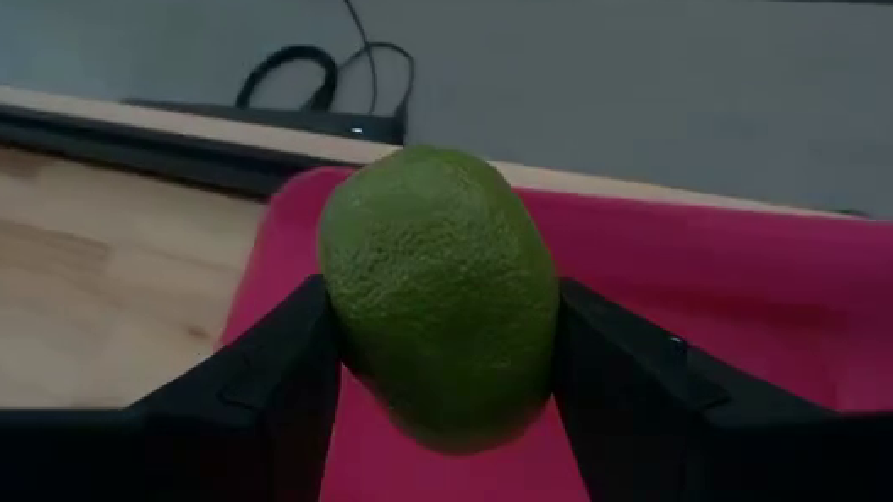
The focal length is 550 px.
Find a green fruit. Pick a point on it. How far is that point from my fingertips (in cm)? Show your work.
Where the fingertips would meet: at (448, 296), depth: about 10.9 cm
Green fruit: at (435, 261), depth: about 8.7 cm
Forward = object depth - fingertip depth = 8.7 - 10.9 = -2.2 cm
Right of the fingertips: about -0.4 cm
Down from the fingertips: about -0.9 cm
Straight-line distance = sqrt(forward^2 + right^2 + down^2) = sqrt((-2.2)^2 + (-0.4)^2 + (-0.9)^2) = 2.4 cm
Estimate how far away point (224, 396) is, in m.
0.061
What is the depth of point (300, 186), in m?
0.174
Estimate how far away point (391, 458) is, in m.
0.193
